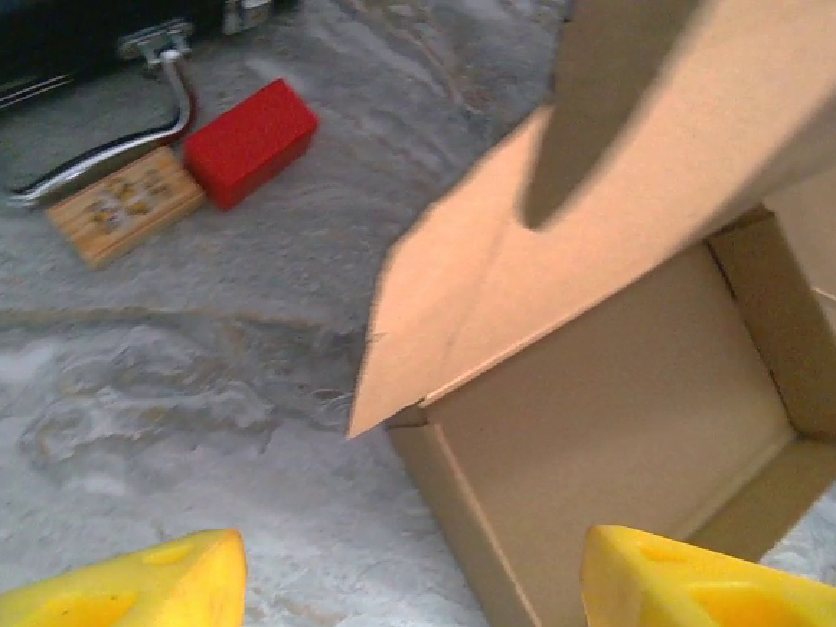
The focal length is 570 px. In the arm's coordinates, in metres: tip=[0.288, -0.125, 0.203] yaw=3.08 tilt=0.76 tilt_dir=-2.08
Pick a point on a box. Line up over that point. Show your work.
Box: pixel (603, 345)
Spot straight below the gripper: (258, 503)
Gap right in the picture ≈ 0.209 m
Gap up in the picture ≈ 0.093 m
Picture right, in the arm's axes = (cos(yaw), sin(yaw)) = (cos(3.08), sin(3.08)) = (-0.998, 0.062)
Picture up, in the arm's axes = (-sin(yaw), cos(yaw)) = (-0.062, -0.998)
Move = gap right × picture right + gap up × picture up = 0.209 × (-0.998, 0.062) + 0.093 × (-0.062, -0.998) = (-0.214, -0.080) m
New position = tip + move = (0.288, -0.125) + (-0.214, -0.080) = (0.074, -0.205) m
Distance to move = √((-0.214)² + (-0.080)²) = 0.228 m
Lined up to begin with (within 0.02 m)? 0.228 ≥ 0.02, so no
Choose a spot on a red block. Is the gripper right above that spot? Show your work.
Red block: pixel (238, 152)
Spot straight below the gripper: (258, 503)
Gap right in the picture ≈ -0.023 m
Gap up in the picture ≈ 0.157 m
Picture right, in the arm's axes = (cos(yaw), sin(yaw)) = (cos(3.08), sin(3.08)) = (-0.998, 0.062)
Picture up, in the arm's axes = (-sin(yaw), cos(yaw)) = (-0.062, -0.998)
Move = gap right × picture right + gap up × picture up = -0.023 × (-0.998, 0.062) + 0.157 × (-0.062, -0.998) = (0.013, -0.158) m
New position = tip + move = (0.288, -0.125) + (0.013, -0.158) = (0.301, -0.283) m
Distance to move = √(0.013² + (-0.158)²) = 0.159 m
Lined up (within 0.02 m)? 0.159 ≥ 0.02, so no
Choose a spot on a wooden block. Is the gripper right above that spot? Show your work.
Wooden block: pixel (105, 219)
Spot straight below the gripper: (258, 503)
Gap right in the picture ≈ -0.076 m
Gap up in the picture ≈ 0.122 m
Picture right, in the arm's axes = (cos(yaw), sin(yaw)) = (cos(3.08), sin(3.08)) = (-0.998, 0.062)
Picture up, in the arm's axes = (-sin(yaw), cos(yaw)) = (-0.062, -0.998)
Move = gap right × picture right + gap up × picture up = -0.076 × (-0.998, 0.062) + 0.122 × (-0.062, -0.998) = (0.068, -0.126) m
New position = tip + move = (0.288, -0.125) + (0.068, -0.126) = (0.356, -0.251) m
Distance to move = √(0.068² + (-0.126)²) = 0.143 m
Lined up (within 0.02 m)? 0.143 ≥ 0.02, so no
